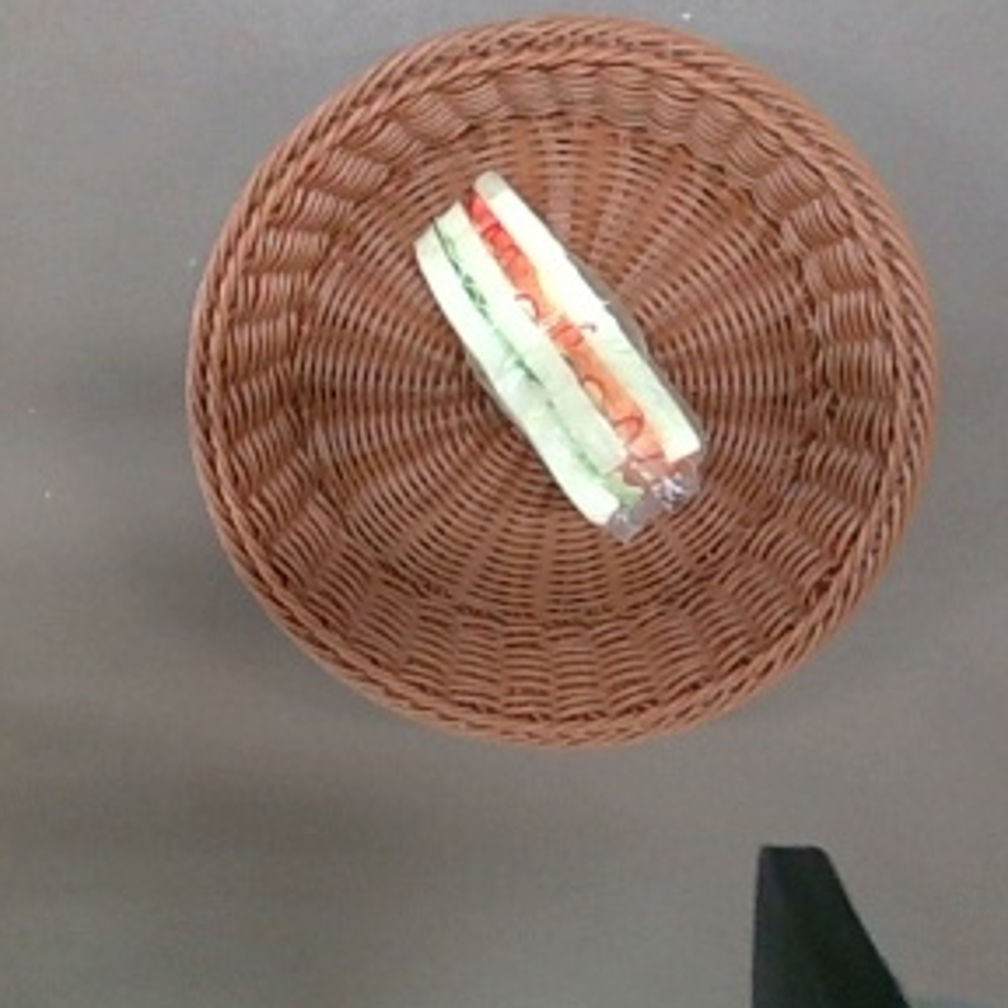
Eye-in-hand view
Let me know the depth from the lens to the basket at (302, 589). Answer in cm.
around 56.8 cm

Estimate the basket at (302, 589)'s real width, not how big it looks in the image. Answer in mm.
around 292 mm

